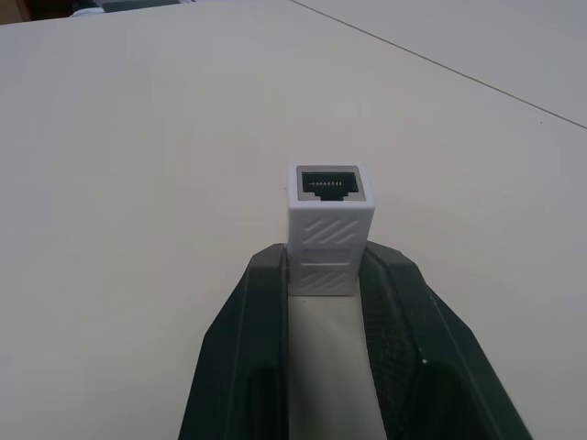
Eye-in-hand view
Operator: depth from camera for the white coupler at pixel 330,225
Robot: About 8.4 cm
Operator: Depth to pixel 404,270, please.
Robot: About 7.4 cm
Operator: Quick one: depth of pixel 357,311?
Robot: About 10.0 cm
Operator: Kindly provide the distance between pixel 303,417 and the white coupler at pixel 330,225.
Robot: About 4.3 cm
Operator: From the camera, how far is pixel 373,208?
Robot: About 8.0 cm
